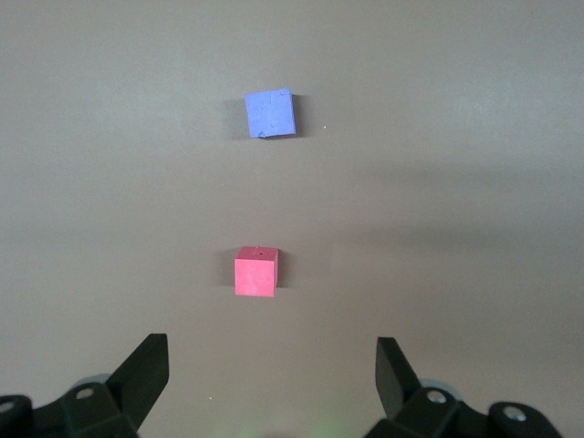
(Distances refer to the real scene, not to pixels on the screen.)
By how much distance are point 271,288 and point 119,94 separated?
377 mm

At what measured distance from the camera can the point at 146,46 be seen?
0.518 m

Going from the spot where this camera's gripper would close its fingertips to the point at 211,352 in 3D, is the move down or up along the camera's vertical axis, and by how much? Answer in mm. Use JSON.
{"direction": "down", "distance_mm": 173}

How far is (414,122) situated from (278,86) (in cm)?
21.0

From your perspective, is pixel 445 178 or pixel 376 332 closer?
pixel 445 178

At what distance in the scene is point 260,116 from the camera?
1.572ft

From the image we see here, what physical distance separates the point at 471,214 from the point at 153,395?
1.784ft

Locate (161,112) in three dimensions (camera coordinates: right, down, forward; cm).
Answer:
(-20.4, -16.9, 54.1)

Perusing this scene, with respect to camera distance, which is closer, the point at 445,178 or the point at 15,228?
the point at 445,178

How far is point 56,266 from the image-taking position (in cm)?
61.1

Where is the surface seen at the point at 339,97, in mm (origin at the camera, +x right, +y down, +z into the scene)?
(67, -187, 524)

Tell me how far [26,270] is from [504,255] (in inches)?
32.02

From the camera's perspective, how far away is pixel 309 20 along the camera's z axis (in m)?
0.500

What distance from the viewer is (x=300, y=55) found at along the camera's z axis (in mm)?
512

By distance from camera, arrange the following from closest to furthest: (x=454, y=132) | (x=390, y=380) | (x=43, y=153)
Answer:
(x=390, y=380) → (x=454, y=132) → (x=43, y=153)

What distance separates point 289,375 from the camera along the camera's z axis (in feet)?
2.109

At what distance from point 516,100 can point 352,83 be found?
0.242 metres

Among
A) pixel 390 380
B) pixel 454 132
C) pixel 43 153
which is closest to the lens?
pixel 390 380

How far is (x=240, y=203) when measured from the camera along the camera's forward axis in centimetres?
57.0

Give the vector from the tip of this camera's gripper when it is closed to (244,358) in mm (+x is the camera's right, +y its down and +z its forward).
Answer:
(-82, 183, 474)

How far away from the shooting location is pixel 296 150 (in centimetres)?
54.5

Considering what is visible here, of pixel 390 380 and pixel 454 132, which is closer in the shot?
pixel 390 380

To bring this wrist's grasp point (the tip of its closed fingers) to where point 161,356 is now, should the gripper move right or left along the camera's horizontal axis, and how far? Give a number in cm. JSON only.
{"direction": "left", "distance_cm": 4.4}

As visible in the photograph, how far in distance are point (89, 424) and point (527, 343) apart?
2.317 ft

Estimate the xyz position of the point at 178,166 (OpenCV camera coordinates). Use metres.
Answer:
(-0.185, -0.089, 0.560)

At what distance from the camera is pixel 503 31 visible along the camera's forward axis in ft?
1.615

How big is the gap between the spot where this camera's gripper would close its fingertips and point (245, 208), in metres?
0.422
